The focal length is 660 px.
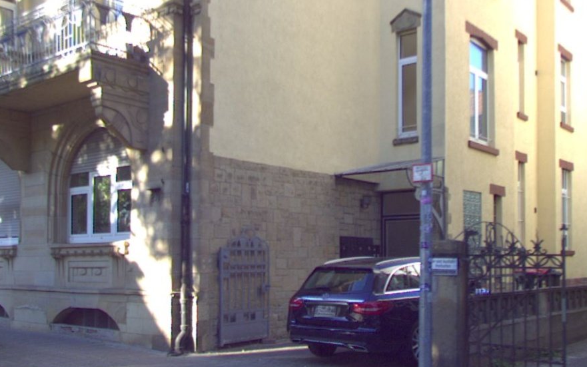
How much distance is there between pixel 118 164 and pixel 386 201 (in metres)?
6.14

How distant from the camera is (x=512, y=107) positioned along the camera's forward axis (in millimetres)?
16827

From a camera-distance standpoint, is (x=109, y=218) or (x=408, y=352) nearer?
(x=408, y=352)

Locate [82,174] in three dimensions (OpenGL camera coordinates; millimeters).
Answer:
(-3906, 164, -12148)

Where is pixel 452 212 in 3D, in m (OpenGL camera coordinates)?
(3.23, -0.59, -13.81)

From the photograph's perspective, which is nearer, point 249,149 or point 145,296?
point 145,296

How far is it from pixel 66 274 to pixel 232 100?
4352mm

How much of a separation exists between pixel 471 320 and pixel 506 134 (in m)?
9.73

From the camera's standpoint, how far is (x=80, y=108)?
11904 mm

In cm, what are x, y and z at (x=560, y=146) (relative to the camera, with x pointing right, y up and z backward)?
(759, 100, -1964)

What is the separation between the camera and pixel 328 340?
865 cm

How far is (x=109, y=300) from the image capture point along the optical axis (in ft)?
35.5

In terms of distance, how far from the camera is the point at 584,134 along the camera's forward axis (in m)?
21.6

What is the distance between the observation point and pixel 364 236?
1424cm

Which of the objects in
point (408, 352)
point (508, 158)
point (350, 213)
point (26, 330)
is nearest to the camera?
point (408, 352)

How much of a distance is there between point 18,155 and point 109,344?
14.2 ft

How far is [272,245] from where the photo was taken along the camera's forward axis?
37.7ft

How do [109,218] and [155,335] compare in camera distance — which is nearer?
[155,335]

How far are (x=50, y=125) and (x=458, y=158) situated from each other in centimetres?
821

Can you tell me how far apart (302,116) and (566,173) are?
1110 cm

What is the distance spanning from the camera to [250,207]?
11156 millimetres

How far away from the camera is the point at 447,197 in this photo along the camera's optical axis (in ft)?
44.7

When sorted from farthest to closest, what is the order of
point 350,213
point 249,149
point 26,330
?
point 350,213, point 26,330, point 249,149
